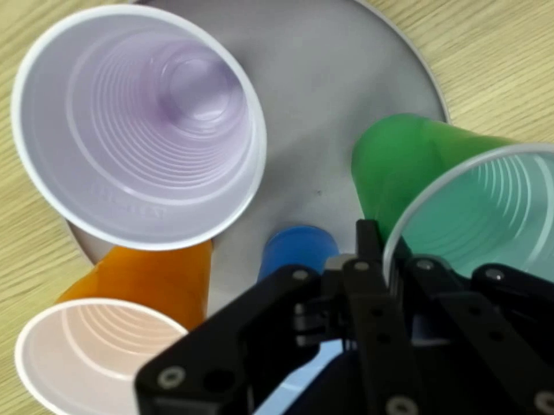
point (232, 328) z-depth (centimetres): 10.1
the blue cup at pixel (297, 249) camera depth (centimetres): 28.0
point (273, 126) distance from viewpoint (centimetres): 28.1
